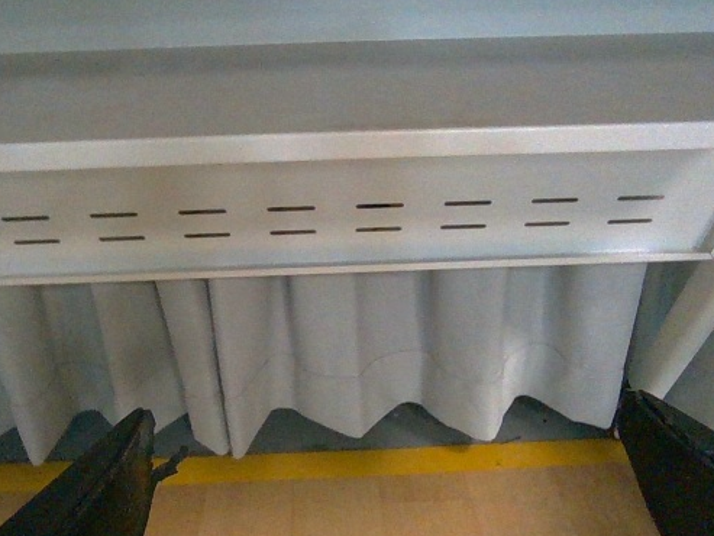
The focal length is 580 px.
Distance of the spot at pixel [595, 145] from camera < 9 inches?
Nope
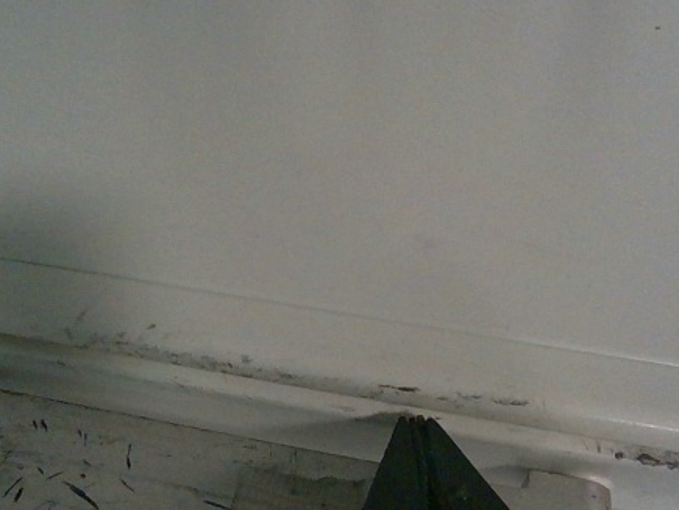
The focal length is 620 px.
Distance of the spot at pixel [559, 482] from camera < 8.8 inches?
Yep
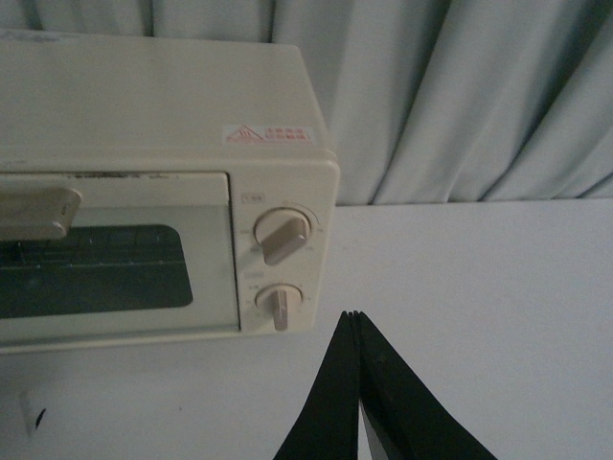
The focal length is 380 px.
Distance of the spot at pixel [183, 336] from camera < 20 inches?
Yep
